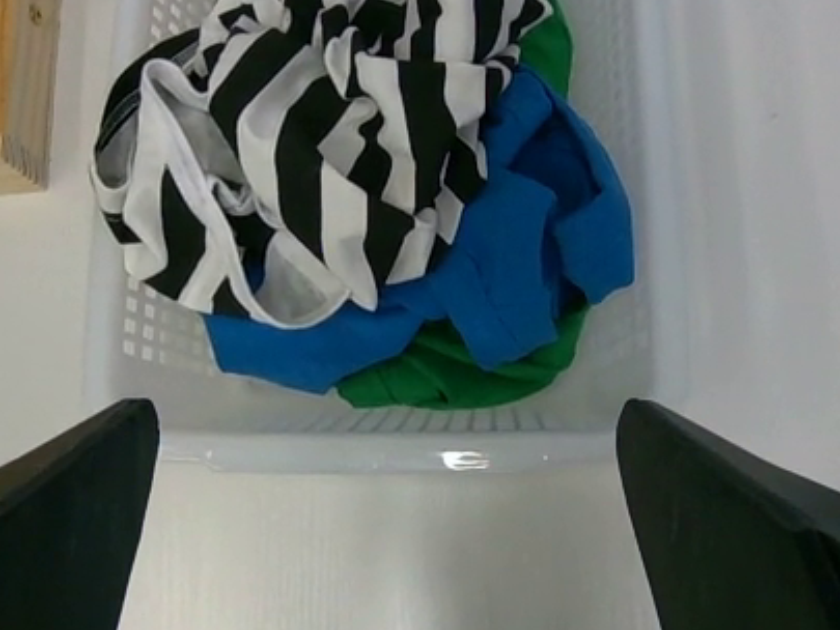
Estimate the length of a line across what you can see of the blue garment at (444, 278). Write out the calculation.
Real span ≈ 18.6 cm
Edges: (303, 391), (605, 151)
Span in pixels = sqrt((605 - 303)^2 + (391 - 151)^2) = 386 px
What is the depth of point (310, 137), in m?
0.339
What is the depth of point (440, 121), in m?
0.323
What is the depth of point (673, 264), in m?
0.347
